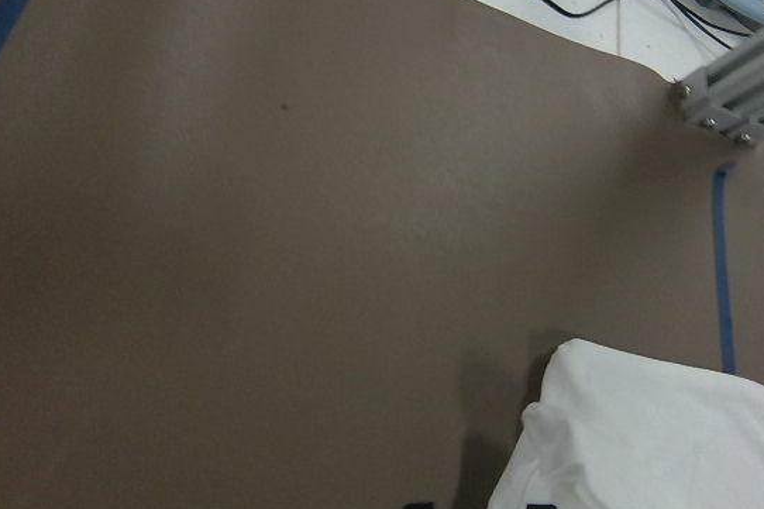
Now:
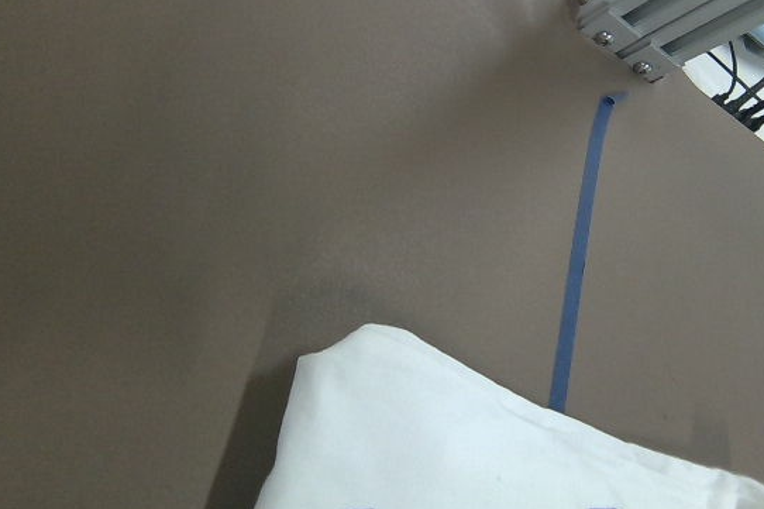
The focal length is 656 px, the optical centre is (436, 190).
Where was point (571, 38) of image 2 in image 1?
[679, 129]
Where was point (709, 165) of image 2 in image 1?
out of view
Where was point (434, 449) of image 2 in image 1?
out of view
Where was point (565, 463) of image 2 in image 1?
out of view
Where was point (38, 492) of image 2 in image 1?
out of view
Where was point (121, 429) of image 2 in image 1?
out of view
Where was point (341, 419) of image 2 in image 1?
out of view
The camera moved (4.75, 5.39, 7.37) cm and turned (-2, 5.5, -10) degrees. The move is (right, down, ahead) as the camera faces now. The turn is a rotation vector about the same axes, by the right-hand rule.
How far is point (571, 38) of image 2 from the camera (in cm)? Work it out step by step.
Same point in image 1: (679, 129)
Lens distortion: small
Without the rotation = (679, 129) rotated by (2, -5.5, 10) degrees = (619, 145)
Parallax in y = 145 - 38 = 107 px
Pixels from centre = 145 - 190 = -45 px
Depth = (focal length * move down - pixels from centre * move ahead) / parallax = (656 * 5.39 - (-45) * 7.37) / 107 = (3535.84 - (-331.65)) / 107 = 3867.49 / 107 = 36.1 cm
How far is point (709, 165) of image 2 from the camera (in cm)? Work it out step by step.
Same point in image 1: out of view, so can't triangulate
Depth by eye: about 41.4 cm
